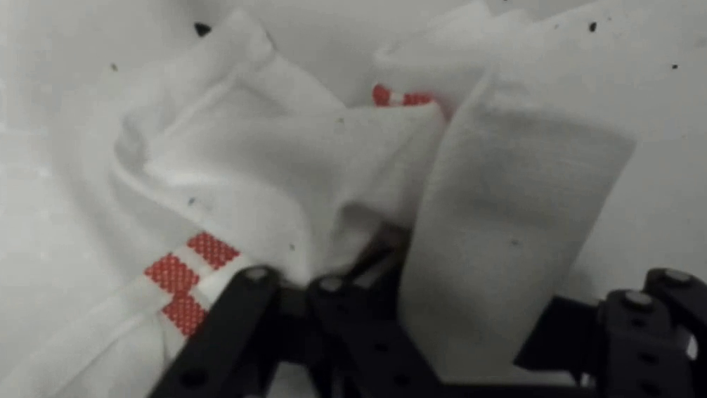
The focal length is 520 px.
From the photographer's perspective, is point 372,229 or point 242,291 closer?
point 242,291

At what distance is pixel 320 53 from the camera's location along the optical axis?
0.520ft

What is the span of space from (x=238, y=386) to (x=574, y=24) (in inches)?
6.20

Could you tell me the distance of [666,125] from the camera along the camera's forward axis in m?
0.190

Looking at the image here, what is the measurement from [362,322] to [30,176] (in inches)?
4.05

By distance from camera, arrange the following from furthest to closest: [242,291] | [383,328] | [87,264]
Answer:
1. [87,264]
2. [242,291]
3. [383,328]

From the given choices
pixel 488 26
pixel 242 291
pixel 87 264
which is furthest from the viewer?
pixel 488 26

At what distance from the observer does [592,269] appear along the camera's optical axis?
0.606ft

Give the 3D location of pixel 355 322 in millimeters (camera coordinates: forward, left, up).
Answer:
(109, 0, -26)

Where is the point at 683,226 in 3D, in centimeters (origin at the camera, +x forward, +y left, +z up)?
(19.3, -11.8, -1.0)

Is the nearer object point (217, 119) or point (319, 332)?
point (319, 332)

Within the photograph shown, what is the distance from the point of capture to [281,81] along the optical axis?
0.510 feet

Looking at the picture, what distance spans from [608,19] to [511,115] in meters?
0.080

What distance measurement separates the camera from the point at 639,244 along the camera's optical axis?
0.188 m

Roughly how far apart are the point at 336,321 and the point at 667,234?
0.464ft

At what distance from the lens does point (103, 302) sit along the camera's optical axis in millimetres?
146

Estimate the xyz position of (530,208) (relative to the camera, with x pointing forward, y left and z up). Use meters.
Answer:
(0.136, -0.045, -0.002)

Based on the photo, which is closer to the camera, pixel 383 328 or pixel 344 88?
pixel 383 328

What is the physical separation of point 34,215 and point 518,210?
0.132 meters

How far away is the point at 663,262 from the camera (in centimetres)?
19.1

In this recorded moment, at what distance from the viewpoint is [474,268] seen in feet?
0.440

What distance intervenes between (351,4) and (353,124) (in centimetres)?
4.2

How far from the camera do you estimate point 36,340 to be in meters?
0.142
